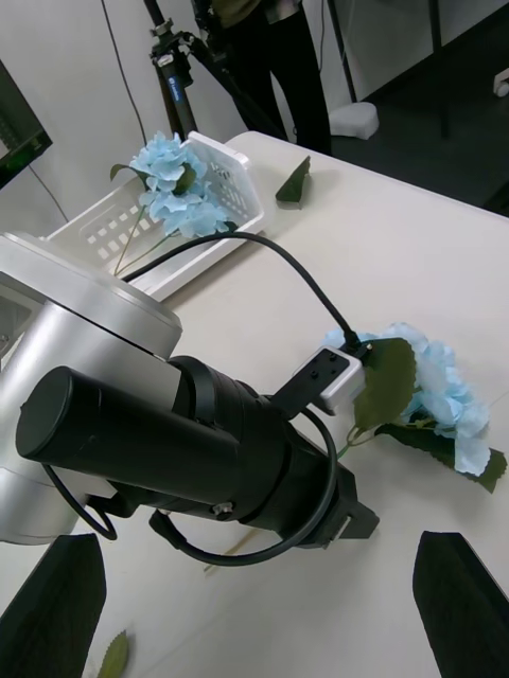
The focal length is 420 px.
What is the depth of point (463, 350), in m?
0.41
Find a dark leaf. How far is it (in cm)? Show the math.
Location: (188, 177)
Endpoints: (181, 194), (190, 167)
Apparent size = √((190 - 181)² + (194 - 167)²) = 28 px
Actual size ≈ 4.4 cm
Depth = focal length · actual size / apparent size = 420 · 4.4 / 28 = 66.0 cm
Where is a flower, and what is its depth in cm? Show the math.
Location: (439, 387)
Endpoints: (401, 416), (461, 379)
Apparent size = √((461 - 401)² + (416 - 379)²) = 70 px
Actual size ≈ 5.4 cm
Depth = focal length · actual size / apparent size = 420 · 5.4 / 70 = 32.4 cm
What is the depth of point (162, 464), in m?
0.18
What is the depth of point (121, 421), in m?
0.16
